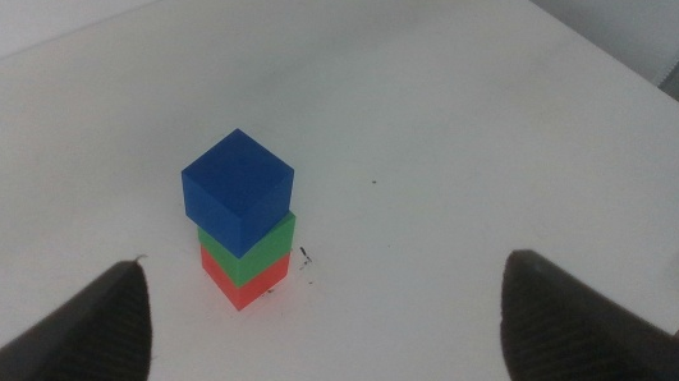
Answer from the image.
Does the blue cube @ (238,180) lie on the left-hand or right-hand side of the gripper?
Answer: left
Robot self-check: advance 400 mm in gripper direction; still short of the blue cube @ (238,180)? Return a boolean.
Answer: false
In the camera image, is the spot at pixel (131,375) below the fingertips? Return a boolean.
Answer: true
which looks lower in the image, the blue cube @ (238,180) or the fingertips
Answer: the fingertips
